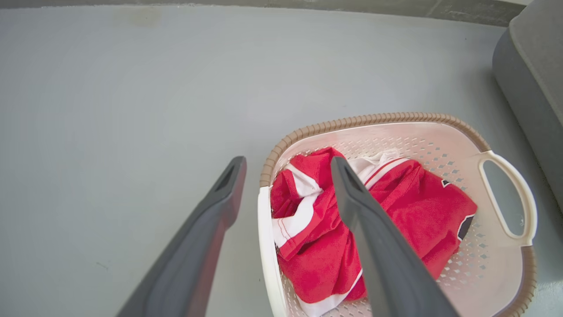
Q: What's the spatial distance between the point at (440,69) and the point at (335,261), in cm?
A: ~51 centimeters
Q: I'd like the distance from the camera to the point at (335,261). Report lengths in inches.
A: ~10 inches
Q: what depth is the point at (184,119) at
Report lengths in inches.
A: ~14 inches
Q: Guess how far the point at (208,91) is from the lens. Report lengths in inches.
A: ~15 inches
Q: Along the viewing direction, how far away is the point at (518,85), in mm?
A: ~391 millimeters
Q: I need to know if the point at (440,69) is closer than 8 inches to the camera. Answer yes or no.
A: No
